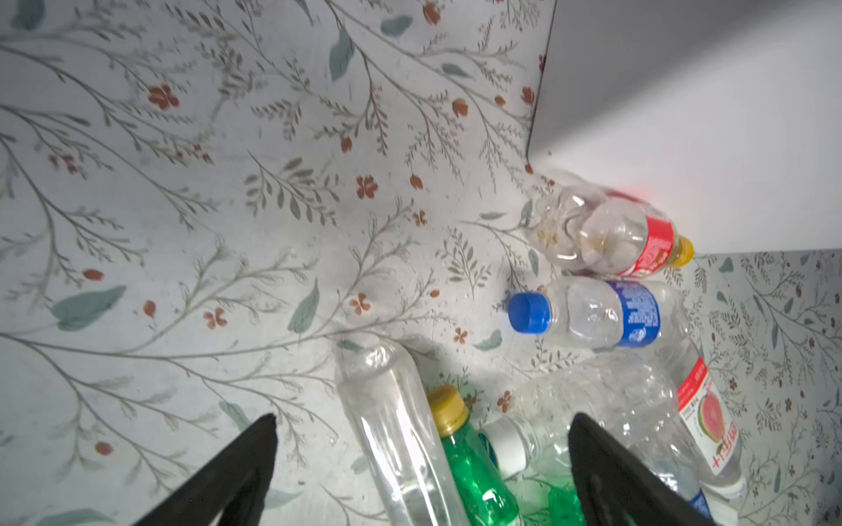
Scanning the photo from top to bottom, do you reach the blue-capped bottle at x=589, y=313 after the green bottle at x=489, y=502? No.
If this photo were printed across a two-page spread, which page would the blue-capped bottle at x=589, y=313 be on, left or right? Right.
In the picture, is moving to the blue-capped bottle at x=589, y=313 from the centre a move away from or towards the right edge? Towards.
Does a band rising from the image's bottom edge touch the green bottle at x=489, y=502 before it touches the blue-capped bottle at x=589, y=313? Yes.
